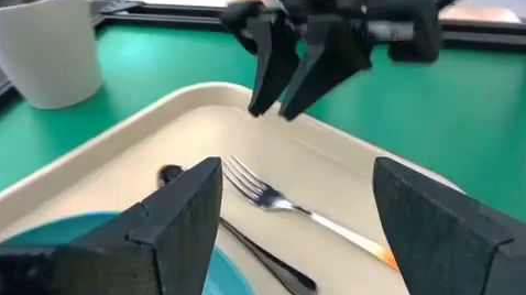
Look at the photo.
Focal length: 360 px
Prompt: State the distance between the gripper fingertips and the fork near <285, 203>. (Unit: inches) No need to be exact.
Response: ~9 in

